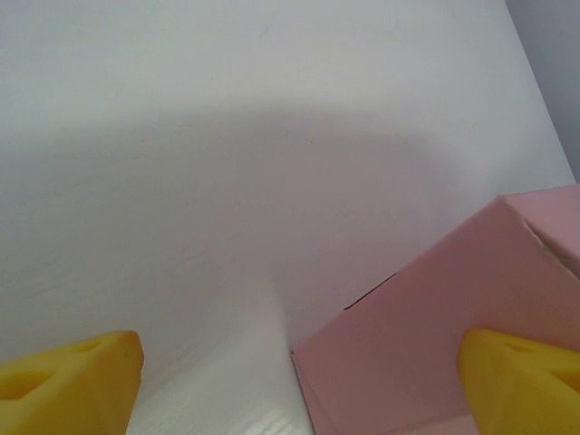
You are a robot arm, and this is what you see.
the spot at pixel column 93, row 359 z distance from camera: 0.075 m.
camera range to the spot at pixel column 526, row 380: 0.067 m.
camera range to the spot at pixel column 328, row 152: 0.193 m.
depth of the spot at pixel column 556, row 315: 0.076 m.
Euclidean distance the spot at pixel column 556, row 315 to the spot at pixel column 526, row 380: 0.019 m.
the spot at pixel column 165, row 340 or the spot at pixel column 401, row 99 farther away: The spot at pixel column 401, row 99.
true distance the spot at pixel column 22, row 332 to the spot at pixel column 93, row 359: 0.036 m.
